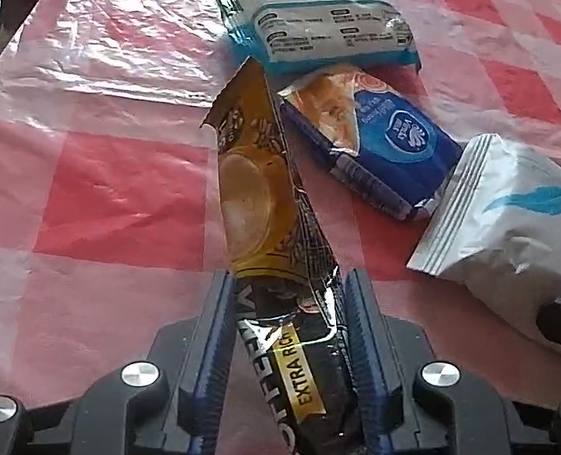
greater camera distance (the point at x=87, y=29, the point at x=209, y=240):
point at x=87, y=29
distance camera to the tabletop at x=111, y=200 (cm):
16.0
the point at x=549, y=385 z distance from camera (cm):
15.9
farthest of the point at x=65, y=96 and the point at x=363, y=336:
point at x=65, y=96
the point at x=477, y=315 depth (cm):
17.0
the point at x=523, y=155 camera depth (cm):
18.8
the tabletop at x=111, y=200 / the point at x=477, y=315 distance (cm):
14.0
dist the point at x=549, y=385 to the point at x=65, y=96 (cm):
22.7
